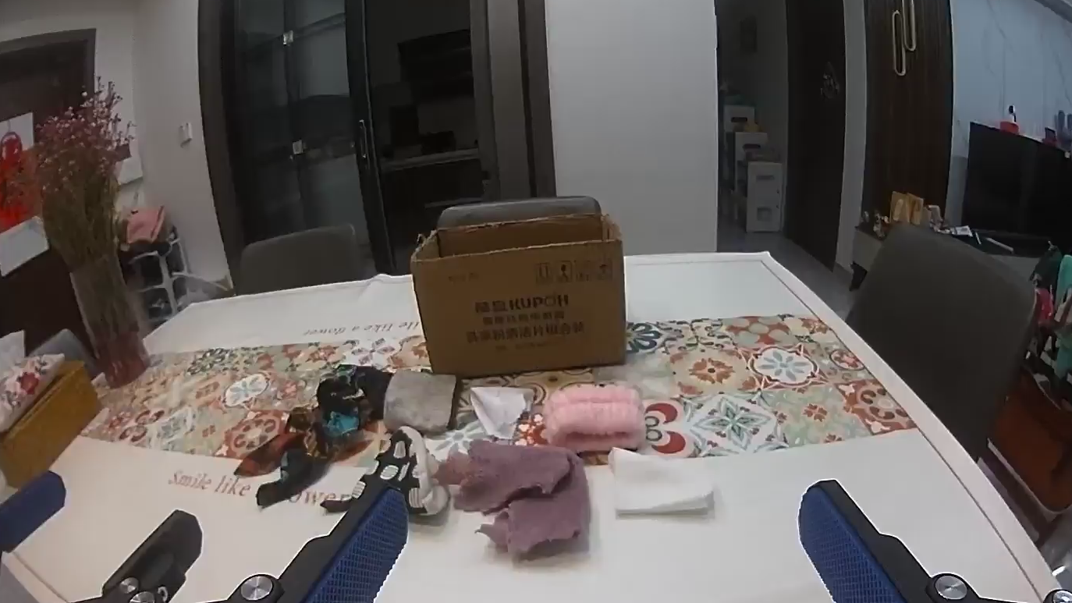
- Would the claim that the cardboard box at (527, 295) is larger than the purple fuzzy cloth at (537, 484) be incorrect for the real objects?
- No.
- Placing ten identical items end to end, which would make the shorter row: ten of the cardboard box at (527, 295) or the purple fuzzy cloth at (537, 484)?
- The purple fuzzy cloth.
